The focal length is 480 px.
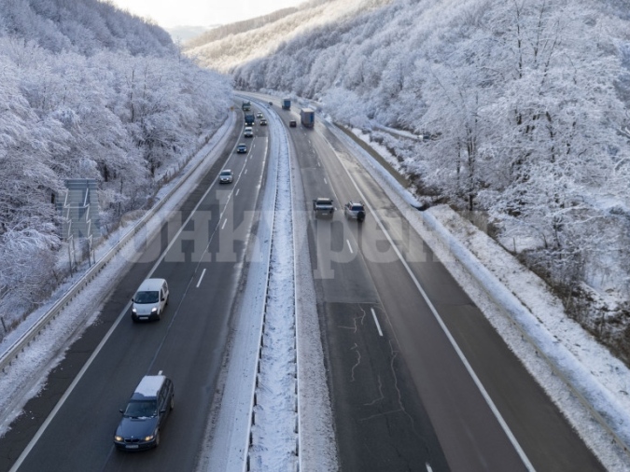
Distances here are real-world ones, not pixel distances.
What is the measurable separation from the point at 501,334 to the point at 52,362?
58.0 feet

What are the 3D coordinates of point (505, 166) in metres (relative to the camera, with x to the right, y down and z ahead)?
(11.69, -4.29, 30.37)

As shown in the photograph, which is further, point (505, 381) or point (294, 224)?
point (294, 224)

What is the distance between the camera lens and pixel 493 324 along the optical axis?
20.9 meters

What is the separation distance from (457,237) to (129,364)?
21484 mm

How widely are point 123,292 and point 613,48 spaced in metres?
55.3

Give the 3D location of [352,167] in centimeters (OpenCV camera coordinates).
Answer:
(421, -787, 5515)

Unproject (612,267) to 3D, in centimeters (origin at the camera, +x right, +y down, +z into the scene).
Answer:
(1362, 144, 2294)

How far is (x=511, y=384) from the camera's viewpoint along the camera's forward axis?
16.7 m

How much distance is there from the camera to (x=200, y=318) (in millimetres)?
21249

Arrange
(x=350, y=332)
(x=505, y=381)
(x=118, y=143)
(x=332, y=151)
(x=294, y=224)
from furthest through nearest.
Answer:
(x=332, y=151), (x=118, y=143), (x=294, y=224), (x=350, y=332), (x=505, y=381)

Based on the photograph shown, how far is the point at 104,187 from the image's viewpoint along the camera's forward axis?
42.1 m

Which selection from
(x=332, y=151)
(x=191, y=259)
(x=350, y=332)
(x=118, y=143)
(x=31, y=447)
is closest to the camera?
(x=31, y=447)

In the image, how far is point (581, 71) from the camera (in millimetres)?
25227

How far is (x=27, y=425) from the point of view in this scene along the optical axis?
45.8 feet

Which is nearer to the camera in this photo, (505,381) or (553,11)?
(505,381)

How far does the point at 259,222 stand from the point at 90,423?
22829 mm

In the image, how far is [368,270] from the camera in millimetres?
26772

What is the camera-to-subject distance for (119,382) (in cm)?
1634

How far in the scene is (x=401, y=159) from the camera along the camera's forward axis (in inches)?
2056

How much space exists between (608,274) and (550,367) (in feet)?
27.3

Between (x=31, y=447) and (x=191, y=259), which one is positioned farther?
(x=191, y=259)

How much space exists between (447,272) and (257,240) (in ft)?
40.7
